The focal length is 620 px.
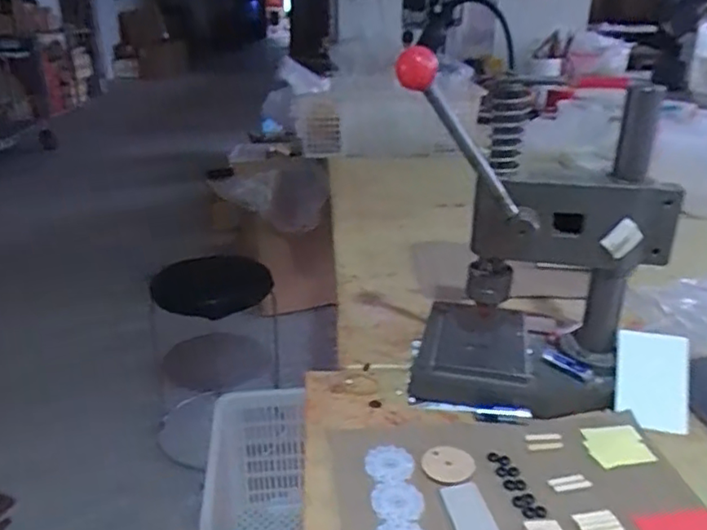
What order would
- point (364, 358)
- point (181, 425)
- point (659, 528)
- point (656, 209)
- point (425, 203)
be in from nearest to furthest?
point (659, 528) < point (656, 209) < point (364, 358) < point (425, 203) < point (181, 425)

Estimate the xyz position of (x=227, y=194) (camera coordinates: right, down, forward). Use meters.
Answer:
(-0.509, -0.283, 2.487)

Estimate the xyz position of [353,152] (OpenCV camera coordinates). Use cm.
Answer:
(-0.1, -30.5, 170.1)

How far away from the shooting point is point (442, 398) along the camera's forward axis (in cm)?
61.1

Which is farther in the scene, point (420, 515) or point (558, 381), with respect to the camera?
point (558, 381)

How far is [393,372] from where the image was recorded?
2.172ft

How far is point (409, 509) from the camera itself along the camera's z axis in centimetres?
47.7

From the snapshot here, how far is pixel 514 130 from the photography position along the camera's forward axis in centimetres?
57.5

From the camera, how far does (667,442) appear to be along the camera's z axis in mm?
566

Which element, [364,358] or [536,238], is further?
[364,358]

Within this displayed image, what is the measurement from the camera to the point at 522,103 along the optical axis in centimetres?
56.8

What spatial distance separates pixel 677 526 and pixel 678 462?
8.4 centimetres

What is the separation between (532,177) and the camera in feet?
1.916

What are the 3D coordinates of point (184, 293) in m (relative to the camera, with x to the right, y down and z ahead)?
(-0.420, 0.070, 1.535)

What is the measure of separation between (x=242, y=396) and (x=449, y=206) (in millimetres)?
589

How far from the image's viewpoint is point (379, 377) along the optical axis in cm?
65.1

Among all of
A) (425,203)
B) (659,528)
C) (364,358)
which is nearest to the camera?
(659,528)

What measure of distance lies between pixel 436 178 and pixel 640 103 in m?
0.784

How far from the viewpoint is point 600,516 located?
0.475 m

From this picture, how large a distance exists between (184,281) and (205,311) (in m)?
0.104

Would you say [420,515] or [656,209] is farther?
[656,209]

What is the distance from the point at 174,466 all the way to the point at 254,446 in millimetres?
327

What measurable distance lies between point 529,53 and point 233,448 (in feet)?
6.994
